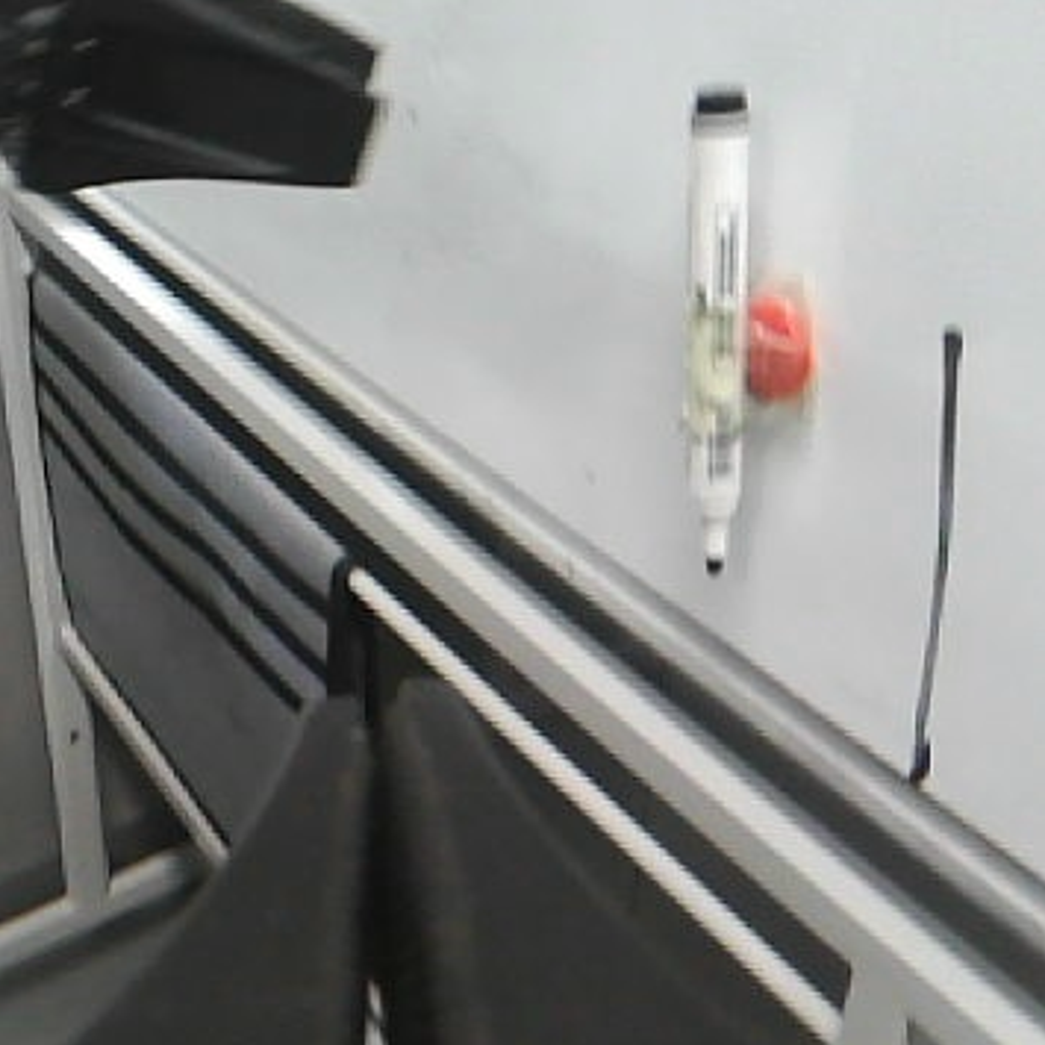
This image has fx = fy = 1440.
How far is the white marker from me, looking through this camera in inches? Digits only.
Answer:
14.8
